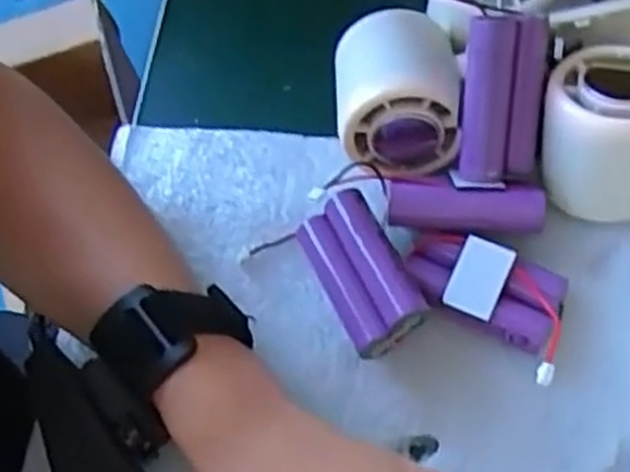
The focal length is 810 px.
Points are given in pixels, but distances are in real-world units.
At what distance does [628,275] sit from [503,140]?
81 millimetres

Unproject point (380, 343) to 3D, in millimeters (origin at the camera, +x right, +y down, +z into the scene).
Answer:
(27, 44, 327)

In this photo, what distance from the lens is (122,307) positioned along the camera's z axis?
1.006 feet

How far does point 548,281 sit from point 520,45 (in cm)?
9.7

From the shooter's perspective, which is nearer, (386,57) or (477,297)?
(477,297)

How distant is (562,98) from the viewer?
0.321 meters

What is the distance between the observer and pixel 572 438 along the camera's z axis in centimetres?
32.1

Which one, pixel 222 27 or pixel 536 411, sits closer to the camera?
pixel 536 411

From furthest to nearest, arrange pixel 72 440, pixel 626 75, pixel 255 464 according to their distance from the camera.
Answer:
pixel 626 75
pixel 72 440
pixel 255 464

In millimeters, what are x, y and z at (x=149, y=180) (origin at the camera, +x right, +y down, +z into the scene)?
(-80, -27, 401)

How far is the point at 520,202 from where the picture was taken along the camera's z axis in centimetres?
33.6

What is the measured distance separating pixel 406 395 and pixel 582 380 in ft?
0.240

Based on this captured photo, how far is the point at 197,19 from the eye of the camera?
542 millimetres

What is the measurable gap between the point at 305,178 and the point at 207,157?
2.03 inches

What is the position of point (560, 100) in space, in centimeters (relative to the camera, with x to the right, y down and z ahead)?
(9.8, -5.4, 32.2)

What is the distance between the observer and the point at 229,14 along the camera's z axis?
53.4 centimetres

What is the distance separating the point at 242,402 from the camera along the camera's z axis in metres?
0.292

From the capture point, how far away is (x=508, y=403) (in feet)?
1.076

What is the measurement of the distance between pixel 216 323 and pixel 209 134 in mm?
119

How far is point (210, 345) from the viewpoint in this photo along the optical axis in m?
0.301

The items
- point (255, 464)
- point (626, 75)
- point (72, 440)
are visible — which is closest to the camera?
point (255, 464)

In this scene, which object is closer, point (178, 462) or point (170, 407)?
point (170, 407)

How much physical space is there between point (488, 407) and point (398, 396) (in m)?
0.038
